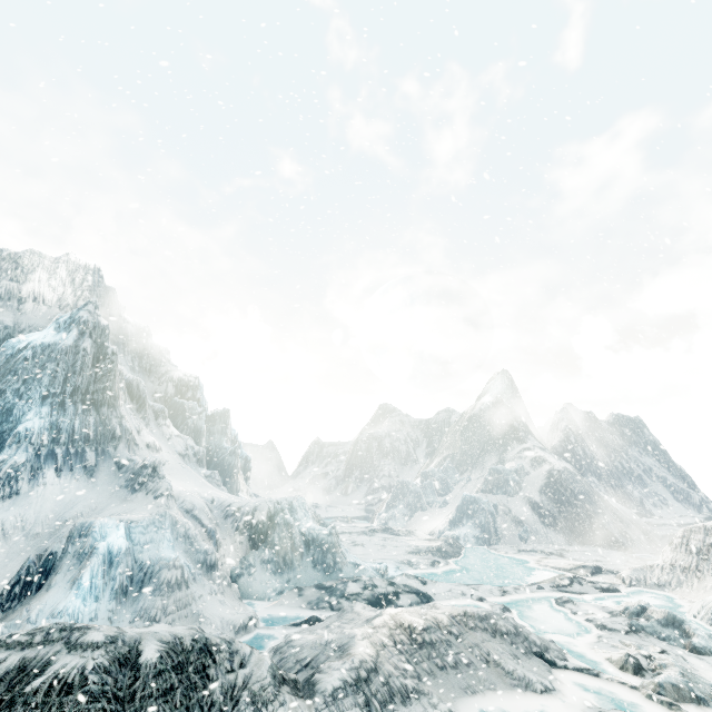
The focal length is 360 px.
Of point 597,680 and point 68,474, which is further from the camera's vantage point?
point 68,474

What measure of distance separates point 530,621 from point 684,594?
15.1 metres

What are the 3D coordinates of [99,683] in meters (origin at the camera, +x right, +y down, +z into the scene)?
(-5.39, 6.88, 7.48)

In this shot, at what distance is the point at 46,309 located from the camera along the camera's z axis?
110 feet

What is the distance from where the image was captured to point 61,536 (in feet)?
57.7

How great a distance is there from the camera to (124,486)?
2250cm

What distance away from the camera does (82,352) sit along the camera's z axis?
2584 centimetres

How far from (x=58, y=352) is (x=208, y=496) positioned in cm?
1458

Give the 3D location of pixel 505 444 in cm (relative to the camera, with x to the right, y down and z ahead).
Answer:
(2898, 1713, 6894)

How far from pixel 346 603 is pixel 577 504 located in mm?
44051

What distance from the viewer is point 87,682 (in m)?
7.41

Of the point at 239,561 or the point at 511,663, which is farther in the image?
the point at 239,561

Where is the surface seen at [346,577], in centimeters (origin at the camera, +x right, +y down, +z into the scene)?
(-60, 1406, 2255)

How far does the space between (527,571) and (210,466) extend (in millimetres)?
32748

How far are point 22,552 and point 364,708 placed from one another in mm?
17380

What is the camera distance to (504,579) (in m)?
29.3

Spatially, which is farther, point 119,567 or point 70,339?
point 70,339

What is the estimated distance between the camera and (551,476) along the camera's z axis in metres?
54.0

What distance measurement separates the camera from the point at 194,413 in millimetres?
40344

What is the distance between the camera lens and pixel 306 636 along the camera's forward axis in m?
13.6

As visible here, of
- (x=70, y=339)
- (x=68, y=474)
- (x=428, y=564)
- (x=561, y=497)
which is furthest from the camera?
(x=561, y=497)

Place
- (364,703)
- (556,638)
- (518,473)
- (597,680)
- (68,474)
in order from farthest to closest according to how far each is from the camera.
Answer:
1. (518,473)
2. (68,474)
3. (556,638)
4. (597,680)
5. (364,703)

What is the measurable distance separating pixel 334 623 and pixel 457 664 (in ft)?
18.2
